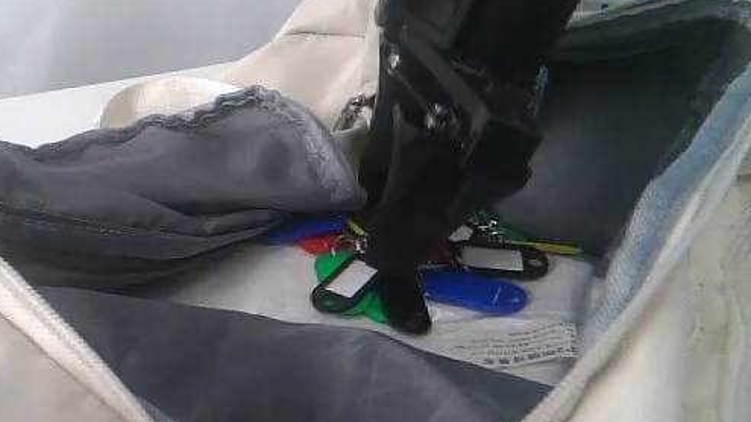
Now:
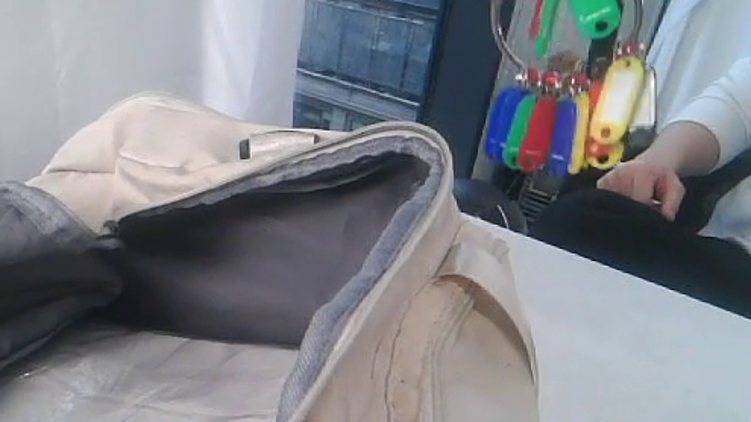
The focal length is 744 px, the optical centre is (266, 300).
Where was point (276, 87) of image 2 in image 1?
out of view
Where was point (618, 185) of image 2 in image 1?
out of view
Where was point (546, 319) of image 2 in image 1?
out of view
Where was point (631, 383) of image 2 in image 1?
out of view
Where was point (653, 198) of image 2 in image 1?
out of view
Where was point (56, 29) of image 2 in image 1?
out of view
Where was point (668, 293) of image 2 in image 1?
out of view
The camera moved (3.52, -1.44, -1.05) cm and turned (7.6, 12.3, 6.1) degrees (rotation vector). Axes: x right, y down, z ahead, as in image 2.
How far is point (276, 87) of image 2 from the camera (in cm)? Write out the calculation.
Match in image 1: out of view, so can't triangulate
Depth by eye ≈ 106.1 cm
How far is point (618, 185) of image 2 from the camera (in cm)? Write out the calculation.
Match in image 1: out of view, so can't triangulate
Depth by eye ≈ 93.8 cm
